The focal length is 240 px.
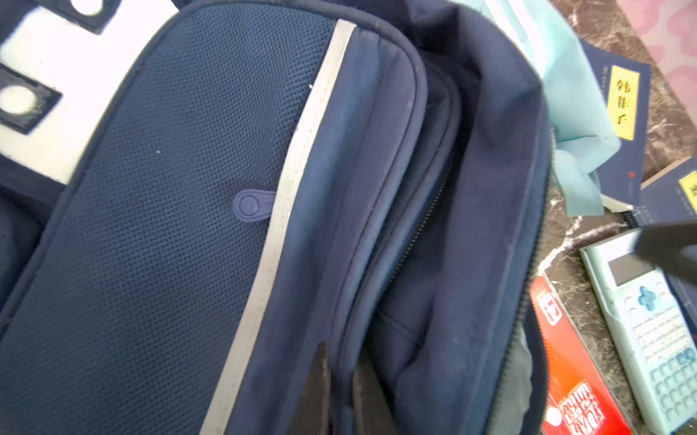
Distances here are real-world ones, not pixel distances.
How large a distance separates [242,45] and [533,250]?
0.480 feet

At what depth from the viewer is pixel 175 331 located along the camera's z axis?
0.355 feet

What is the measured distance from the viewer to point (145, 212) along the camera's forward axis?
0.112 m

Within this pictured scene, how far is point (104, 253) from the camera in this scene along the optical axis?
0.109 meters

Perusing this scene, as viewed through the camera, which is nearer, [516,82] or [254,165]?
[516,82]

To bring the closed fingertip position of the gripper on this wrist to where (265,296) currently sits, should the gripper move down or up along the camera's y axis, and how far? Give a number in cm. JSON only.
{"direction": "up", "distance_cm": 1.8}

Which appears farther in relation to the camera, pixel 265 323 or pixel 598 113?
pixel 598 113

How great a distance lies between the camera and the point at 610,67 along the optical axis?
0.966ft

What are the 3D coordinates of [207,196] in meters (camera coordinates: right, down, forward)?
(-0.061, -0.009, 0.112)

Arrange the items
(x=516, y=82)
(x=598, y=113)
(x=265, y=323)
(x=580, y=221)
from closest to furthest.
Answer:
1. (x=516, y=82)
2. (x=265, y=323)
3. (x=598, y=113)
4. (x=580, y=221)

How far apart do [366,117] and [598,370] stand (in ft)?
1.015

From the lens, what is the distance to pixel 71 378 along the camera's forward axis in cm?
10.5

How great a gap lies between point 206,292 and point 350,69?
11.3 centimetres

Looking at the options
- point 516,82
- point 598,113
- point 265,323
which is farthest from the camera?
point 598,113

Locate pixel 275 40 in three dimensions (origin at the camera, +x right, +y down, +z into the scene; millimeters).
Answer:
(-31, -80, 118)

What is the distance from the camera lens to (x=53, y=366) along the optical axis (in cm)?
10.6

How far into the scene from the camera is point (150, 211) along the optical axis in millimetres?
112

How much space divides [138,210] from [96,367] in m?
0.066

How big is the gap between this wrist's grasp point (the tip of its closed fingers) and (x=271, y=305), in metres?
0.036

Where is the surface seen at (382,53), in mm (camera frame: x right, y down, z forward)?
(18, -64, 101)

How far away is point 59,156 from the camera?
12.0 cm

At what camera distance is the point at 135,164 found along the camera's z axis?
0.378 ft

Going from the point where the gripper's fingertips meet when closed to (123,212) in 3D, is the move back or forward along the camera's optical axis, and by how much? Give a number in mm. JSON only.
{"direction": "forward", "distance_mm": 17}

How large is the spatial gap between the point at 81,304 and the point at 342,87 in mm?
146

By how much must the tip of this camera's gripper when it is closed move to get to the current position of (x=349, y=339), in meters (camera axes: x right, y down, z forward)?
(0.004, -0.013, -0.014)

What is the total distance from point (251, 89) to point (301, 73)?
0.085 feet

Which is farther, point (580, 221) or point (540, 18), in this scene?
point (580, 221)
